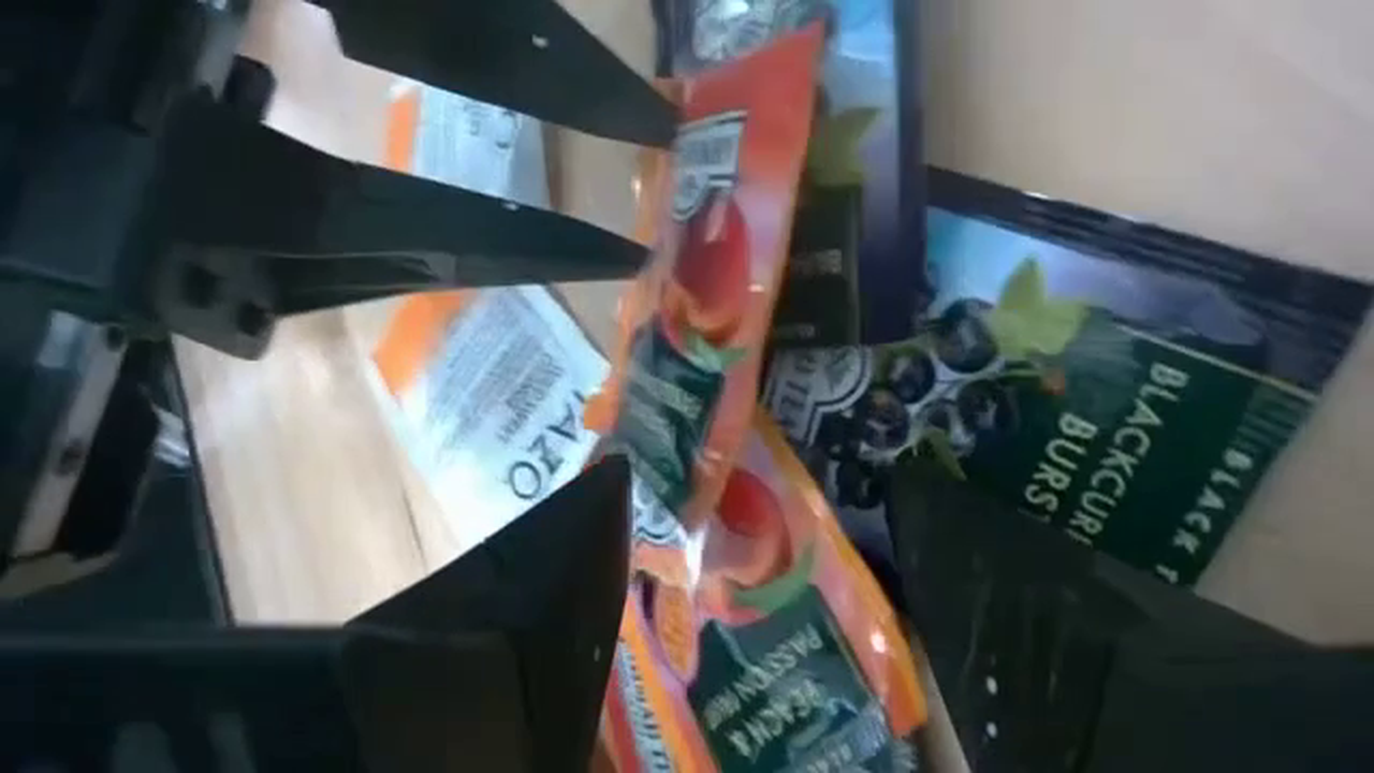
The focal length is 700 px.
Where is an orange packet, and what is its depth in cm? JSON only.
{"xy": [679, 394], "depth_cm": 12.5}
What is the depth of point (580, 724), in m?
0.091
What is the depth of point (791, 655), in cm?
12.1
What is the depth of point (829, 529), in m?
0.115
